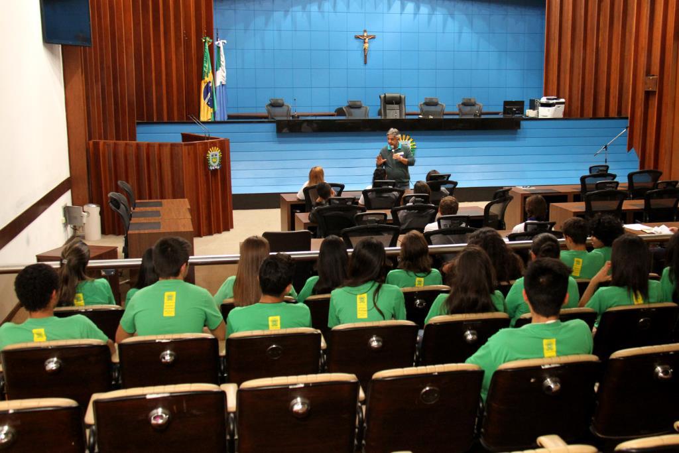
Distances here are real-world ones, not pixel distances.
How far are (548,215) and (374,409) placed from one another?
727 centimetres

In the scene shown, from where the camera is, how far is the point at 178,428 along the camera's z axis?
7.63 feet

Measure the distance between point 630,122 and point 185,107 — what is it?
8177mm

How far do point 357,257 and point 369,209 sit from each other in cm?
435

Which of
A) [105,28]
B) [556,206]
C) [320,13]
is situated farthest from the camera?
[320,13]

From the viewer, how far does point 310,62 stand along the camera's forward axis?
54.1ft

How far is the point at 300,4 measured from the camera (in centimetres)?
1622

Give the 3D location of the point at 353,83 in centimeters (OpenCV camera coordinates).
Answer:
(33, -336, 1677)

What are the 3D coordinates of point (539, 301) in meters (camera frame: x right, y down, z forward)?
(0.81, 0.30, 2.88)

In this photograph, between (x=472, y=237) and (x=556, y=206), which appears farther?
(x=556, y=206)

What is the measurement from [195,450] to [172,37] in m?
11.3

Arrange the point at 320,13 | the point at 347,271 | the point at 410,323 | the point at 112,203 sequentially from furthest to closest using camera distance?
the point at 320,13 → the point at 112,203 → the point at 347,271 → the point at 410,323

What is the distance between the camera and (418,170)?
12484mm

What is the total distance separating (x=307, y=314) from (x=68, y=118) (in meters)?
7.62

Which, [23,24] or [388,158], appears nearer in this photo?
[23,24]

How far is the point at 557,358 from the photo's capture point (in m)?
2.58

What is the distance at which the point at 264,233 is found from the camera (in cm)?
584

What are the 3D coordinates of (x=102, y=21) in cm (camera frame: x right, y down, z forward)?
(-365, -315, 1101)

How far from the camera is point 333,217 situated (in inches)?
265

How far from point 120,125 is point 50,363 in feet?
31.6

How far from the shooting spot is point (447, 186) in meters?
11.2

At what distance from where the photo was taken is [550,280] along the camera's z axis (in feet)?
9.49

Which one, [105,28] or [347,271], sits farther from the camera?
[105,28]
